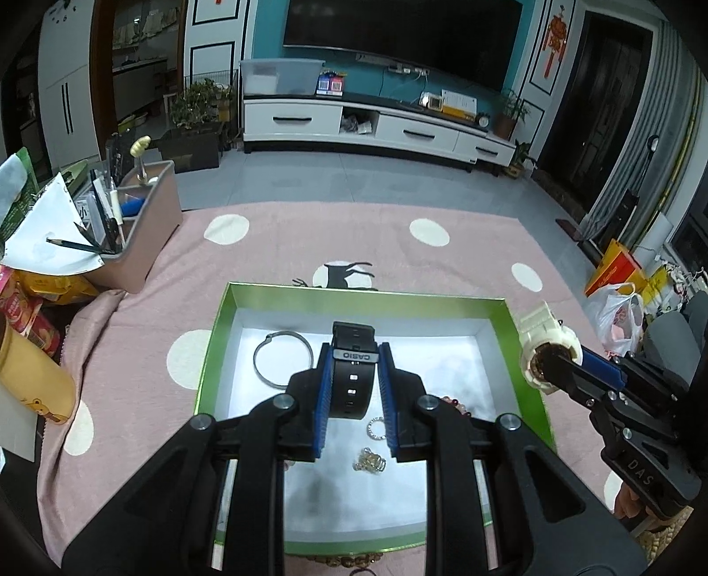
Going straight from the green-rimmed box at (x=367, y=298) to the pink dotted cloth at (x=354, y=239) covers 17 centimetres.
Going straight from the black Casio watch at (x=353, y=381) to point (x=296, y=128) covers 170 centimetres.
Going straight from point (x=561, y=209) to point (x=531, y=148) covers 67 centimetres.
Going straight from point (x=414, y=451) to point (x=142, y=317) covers 33 centimetres.
